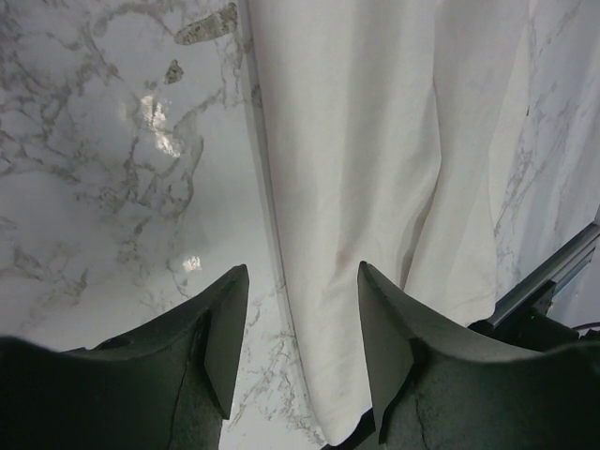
The depth of the spot at pixel (289, 212) is one hundred eighty-three millimetres.
Measured from the camera, the farther of the cream cloth at (375, 141) and the spot at pixel (271, 419) is the spot at pixel (271, 419).
In the real scene, the cream cloth at (375, 141) and the spot at pixel (233, 148) are separated by eighty-seven millimetres, point to point.
Measured from the camera, the spot at pixel (436, 160) is two hundred thirty-two millimetres away.
The estimated distance from the spot at pixel (271, 419) to the spot at pixel (383, 402) is one hundred sixty millimetres.
